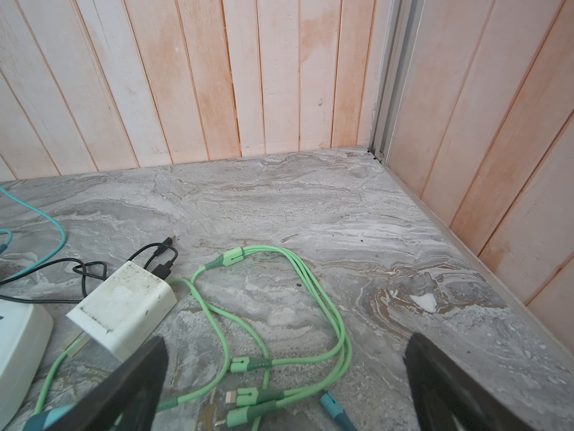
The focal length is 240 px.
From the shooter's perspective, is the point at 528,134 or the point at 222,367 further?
the point at 528,134

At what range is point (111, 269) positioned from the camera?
0.258 m

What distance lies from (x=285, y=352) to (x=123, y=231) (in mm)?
250

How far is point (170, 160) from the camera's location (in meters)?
0.472

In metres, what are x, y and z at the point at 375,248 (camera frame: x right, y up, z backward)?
(0.098, -0.035, -0.272)

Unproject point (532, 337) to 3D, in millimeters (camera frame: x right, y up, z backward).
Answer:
(196, -90, -199)

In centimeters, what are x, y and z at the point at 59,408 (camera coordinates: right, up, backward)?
(-13.9, -11.0, -14.6)

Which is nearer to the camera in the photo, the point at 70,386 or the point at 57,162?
the point at 70,386

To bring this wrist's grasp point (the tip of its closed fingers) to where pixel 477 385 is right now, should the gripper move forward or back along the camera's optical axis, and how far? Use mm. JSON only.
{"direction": "back", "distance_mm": 28}

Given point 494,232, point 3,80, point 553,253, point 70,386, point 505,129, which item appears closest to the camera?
point 70,386

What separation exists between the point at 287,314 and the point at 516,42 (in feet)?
1.143

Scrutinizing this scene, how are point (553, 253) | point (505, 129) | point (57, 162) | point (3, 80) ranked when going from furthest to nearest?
1. point (57, 162)
2. point (3, 80)
3. point (505, 129)
4. point (553, 253)

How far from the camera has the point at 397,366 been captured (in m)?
0.184

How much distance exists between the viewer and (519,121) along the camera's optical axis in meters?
0.259

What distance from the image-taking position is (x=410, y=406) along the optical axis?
0.166 m

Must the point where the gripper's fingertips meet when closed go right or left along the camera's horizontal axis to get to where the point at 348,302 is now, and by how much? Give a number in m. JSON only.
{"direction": "right", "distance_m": 0.059}

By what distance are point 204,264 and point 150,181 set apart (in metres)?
0.214

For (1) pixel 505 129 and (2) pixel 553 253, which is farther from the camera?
(1) pixel 505 129

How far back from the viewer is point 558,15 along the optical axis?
22.0cm

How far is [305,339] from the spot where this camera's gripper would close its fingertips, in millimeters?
115

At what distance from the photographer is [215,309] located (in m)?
0.218

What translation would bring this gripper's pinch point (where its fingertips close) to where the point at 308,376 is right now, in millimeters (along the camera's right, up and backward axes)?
(19, -62, -84)

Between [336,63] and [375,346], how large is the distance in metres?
0.416

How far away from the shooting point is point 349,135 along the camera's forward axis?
1.635ft

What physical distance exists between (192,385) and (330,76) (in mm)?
458

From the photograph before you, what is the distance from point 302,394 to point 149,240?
235 mm

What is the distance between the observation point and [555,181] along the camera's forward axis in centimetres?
23.5
